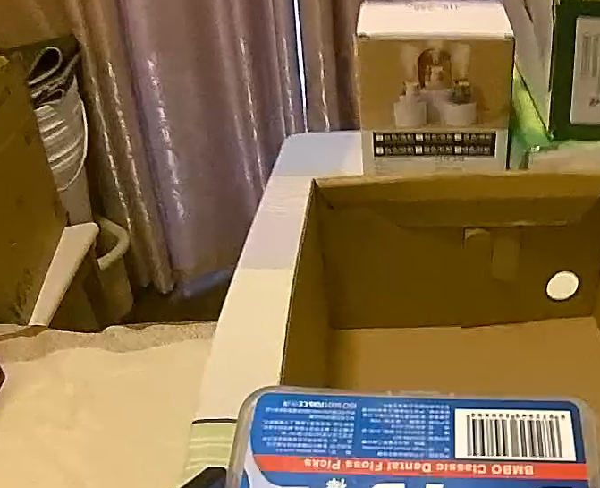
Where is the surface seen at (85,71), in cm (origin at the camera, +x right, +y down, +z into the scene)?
(-53.6, -42.7, 155.4)

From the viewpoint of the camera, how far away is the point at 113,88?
5.197 ft

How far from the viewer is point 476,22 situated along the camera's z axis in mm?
551

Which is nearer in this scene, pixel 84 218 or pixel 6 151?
pixel 6 151

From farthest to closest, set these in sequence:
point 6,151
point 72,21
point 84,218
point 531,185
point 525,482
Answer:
point 84,218 > point 72,21 > point 6,151 > point 531,185 > point 525,482

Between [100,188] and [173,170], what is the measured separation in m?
0.20

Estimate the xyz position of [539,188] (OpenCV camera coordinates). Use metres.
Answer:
(0.158, -0.039, 0.426)

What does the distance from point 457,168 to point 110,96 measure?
1.21 metres

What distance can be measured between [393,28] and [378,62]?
0.108 ft

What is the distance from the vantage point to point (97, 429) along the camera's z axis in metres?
0.83

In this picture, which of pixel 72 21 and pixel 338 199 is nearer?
pixel 338 199

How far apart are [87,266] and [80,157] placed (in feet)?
0.94

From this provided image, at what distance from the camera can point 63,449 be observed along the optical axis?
31.76 inches

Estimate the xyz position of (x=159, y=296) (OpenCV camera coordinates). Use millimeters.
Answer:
(-401, 142, 1868)

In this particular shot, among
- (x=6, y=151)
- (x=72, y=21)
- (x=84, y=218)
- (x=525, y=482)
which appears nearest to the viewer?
(x=525, y=482)

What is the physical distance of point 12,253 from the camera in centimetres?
113.1

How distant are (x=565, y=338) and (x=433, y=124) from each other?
223mm

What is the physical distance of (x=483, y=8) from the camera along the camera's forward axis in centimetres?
57.7

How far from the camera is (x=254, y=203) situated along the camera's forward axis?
1.83 meters

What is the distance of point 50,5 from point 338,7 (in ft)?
2.40

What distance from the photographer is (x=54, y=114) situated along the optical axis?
4.596ft

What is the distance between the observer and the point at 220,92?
66.26 inches

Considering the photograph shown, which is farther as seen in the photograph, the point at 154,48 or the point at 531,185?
the point at 154,48
